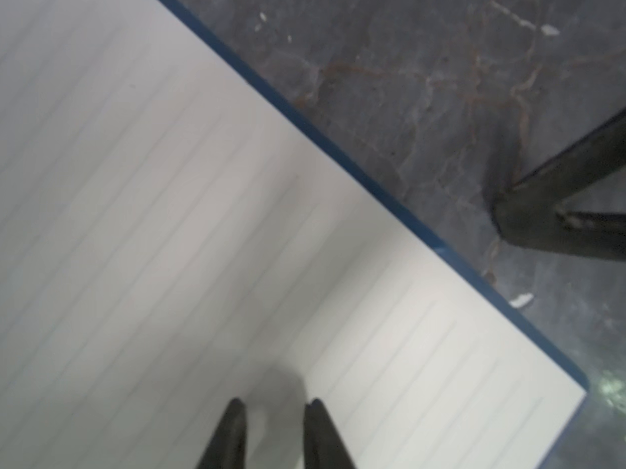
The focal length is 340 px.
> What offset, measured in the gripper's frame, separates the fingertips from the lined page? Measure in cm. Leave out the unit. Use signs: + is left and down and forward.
(5.3, -3.7, 2.0)
